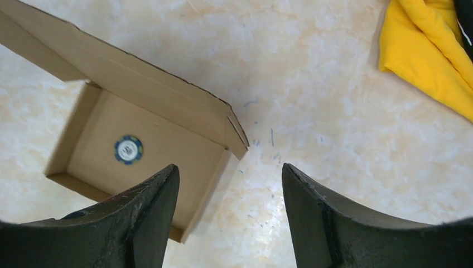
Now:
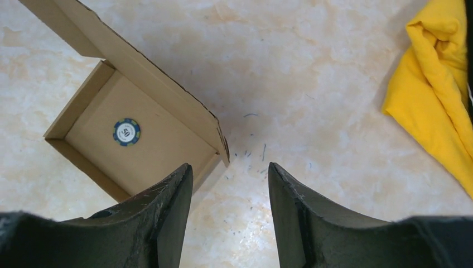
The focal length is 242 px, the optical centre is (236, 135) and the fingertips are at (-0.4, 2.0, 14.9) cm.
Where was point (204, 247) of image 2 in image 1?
[234, 246]
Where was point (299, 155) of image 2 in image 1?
[308, 132]
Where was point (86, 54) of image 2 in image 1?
[68, 79]
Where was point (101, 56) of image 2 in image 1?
[84, 77]
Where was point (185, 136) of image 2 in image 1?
[189, 140]
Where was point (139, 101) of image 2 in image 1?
[134, 116]
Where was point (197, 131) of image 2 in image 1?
[200, 132]
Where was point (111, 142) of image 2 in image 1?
[115, 164]
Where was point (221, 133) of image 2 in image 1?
[235, 120]
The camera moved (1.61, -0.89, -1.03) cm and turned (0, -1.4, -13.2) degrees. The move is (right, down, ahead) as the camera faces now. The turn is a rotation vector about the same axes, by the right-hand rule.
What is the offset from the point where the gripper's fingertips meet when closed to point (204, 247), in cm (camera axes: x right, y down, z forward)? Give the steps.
In image 1: (234, 246)
Lens distortion: small
Corrected for the turn = (234, 246) rotated by (0, 1.4, 13.2) degrees = (215, 243)
Parallax in x = 215 − 204 = 11 px
Pixels from centre = 215 − 236 = -21 px
Depth = (focal length × move right − pixels from centre × move ahead) / parallax = (242 × 1.61 − (-21) × (-1.03)) / 11 = (389.62 − 21.63) / 11 = 367.99 / 11 = 33.5 cm
Right of the camera = (x − centre x) × depth / focal length = (204 − 236) × 33.5 / 242 = -4.4 cm
Down from the camera = (y − centre y) × depth / focal length = (247 − 135) × 33.5 / 242 = 15.5 cm
Offset = (right, down, depth) − fingertips = (-4.4, 15.5, 33.5) − (-0.4, 2.0, 14.9) = (-4.0, 13.5, 18.6) cm
Is that point where the fingertips would close? no
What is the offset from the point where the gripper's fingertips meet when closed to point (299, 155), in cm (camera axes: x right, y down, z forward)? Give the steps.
In image 1: (308, 132)
Lens distortion: small
Corrected for the turn = (308, 132) rotated by (0, 1.4, 13.2) degrees = (313, 149)
Parallax in x = 313 − 299 = 14 px
Pixels from centre = 313 − 236 = 77 px
Depth = (focal length × move right − pixels from centre × move ahead) / parallax = (242 × 1.61 − 77 × (-1.03)) / 14 = (389.62 − (-79.31)) / 14 = 468.93 / 14 = 33.5 cm
Right of the camera = (x − centre x) × depth / focal length = (299 − 236) × 33.5 / 242 = 8.7 cm
Down from the camera = (y − centre y) × depth / focal length = (155 − 135) × 33.5 / 242 = 2.8 cm
Offset = (right, down, depth) − fingertips = (8.7, 2.8, 33.5) − (-0.4, 2.0, 14.9) = (9.1, 0.8, 18.6) cm
Is that point where the fingertips would close? no
